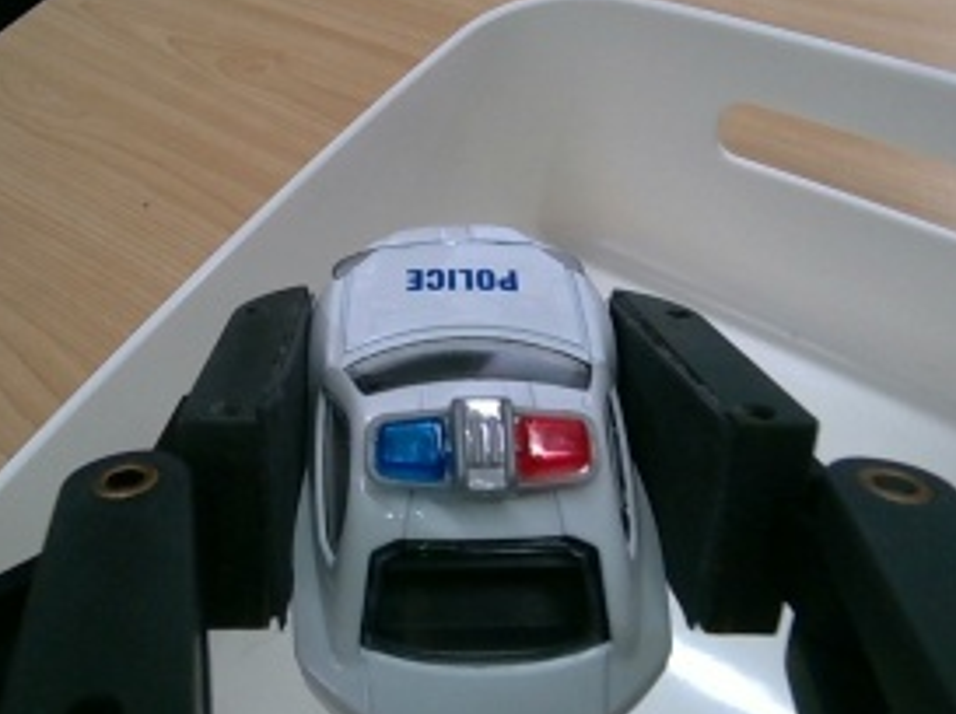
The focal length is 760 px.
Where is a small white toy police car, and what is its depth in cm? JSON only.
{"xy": [481, 600], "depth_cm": 7.7}
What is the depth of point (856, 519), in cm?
6.3
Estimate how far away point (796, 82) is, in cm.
18.8
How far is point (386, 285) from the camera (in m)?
0.10
